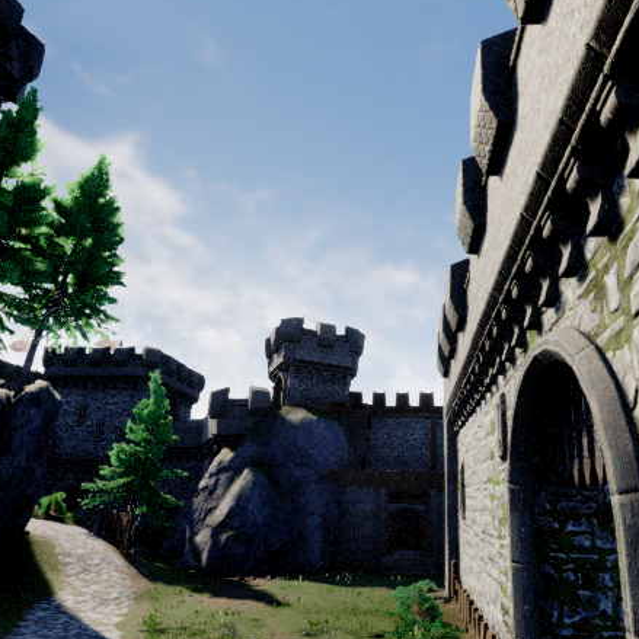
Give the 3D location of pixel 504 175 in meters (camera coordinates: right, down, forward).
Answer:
(3.43, -2.60, 8.59)

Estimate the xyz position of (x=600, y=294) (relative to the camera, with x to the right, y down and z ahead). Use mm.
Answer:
(3267, -275, 5128)

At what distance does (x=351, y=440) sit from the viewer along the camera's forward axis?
3637 centimetres

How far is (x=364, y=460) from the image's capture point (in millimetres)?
32216

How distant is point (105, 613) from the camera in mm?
16396

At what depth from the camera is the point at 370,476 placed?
93.3 feet

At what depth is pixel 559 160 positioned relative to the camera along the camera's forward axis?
5642 millimetres

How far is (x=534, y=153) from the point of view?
646 cm

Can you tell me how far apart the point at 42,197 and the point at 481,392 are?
17.7m

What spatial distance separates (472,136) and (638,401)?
22.1 feet

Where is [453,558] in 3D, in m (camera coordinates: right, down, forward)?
(5.92, 10.57, 18.89)

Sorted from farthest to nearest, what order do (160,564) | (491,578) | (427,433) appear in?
(427,433), (160,564), (491,578)

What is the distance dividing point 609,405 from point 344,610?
16.0 m

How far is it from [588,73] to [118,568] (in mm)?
24658

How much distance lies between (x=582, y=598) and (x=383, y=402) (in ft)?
100

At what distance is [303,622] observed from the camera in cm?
1526

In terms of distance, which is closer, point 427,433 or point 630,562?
point 630,562

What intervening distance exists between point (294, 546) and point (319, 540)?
1.50m

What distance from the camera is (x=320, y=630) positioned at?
14.2 metres

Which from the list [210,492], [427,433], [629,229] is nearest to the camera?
[629,229]

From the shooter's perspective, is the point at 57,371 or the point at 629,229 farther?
the point at 57,371

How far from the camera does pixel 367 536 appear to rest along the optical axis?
89.0 feet

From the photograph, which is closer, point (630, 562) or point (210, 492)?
point (630, 562)
